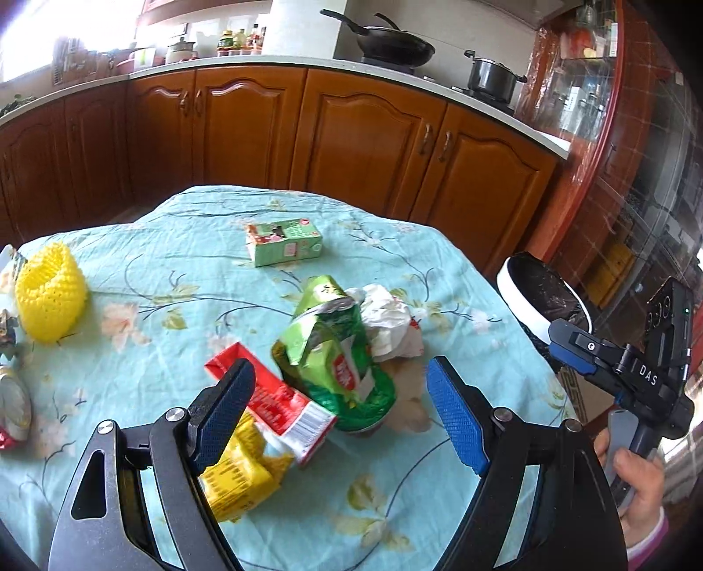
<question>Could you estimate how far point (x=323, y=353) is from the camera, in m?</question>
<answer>0.164 m</answer>
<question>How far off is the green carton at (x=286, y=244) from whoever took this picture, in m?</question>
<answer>0.314 m</answer>
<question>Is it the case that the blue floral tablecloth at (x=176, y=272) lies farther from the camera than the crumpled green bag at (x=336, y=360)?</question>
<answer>yep</answer>
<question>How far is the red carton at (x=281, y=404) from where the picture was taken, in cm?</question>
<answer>15.1 cm</answer>
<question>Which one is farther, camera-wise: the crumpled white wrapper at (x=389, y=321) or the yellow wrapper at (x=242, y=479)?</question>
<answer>the crumpled white wrapper</answer>
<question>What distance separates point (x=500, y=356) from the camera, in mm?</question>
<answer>273 mm</answer>
